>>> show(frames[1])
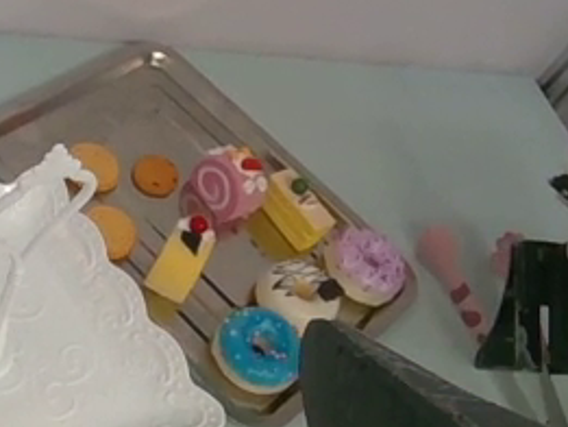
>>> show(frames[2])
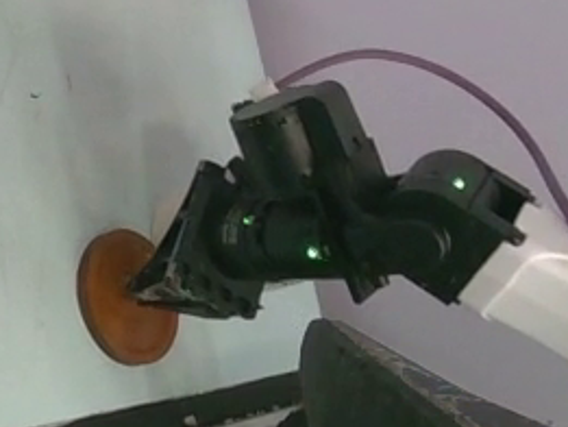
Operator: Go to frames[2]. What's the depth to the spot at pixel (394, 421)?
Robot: Close to 11.8 cm.
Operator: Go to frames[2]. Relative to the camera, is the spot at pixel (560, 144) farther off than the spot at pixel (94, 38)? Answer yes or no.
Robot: yes
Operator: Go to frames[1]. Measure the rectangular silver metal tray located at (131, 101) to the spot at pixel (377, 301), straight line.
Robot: Just about 28.3 cm.
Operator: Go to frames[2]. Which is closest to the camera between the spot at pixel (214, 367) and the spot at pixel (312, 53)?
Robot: Should be the spot at pixel (214, 367).
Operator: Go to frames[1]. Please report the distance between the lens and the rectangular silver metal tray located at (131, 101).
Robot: Maybe 87.2 cm.
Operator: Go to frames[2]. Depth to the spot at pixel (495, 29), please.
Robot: I'd estimate 97.8 cm.
